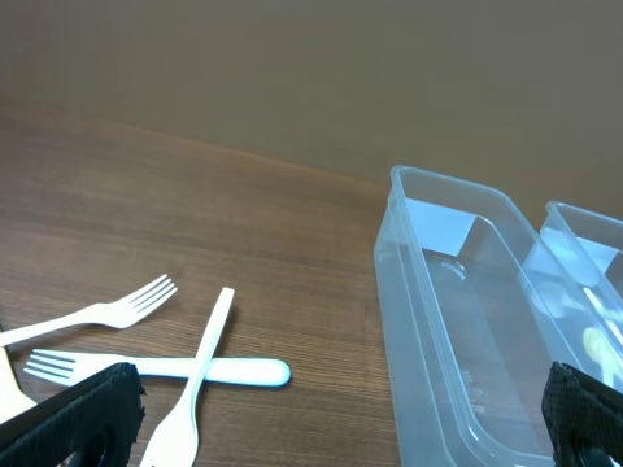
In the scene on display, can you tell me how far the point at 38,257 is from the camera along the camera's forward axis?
1.144ft

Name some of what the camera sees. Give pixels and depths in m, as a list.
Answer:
- forks (162, 366): 0.282 m
- empty container (386, 260): 0.402 m

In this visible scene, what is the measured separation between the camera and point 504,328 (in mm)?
397

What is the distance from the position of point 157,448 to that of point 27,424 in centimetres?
20.2

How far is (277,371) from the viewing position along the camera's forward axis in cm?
29.6

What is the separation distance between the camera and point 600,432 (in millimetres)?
70

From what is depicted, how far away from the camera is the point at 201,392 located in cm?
27.9

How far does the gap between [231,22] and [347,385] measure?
0.440 meters

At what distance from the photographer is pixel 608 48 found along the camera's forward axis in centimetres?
49.9

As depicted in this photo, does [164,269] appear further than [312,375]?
Yes

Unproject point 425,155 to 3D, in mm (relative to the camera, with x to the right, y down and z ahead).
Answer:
(164, -113, 596)

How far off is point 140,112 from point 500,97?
1.589 feet

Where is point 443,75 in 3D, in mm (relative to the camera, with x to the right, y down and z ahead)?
(171, -205, 533)

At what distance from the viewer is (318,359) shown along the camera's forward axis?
32.1 cm

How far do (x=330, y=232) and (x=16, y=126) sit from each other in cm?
38.7

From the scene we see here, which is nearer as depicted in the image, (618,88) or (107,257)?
(107,257)

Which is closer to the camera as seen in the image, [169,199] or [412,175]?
[412,175]

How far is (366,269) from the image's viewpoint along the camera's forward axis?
17.12 inches
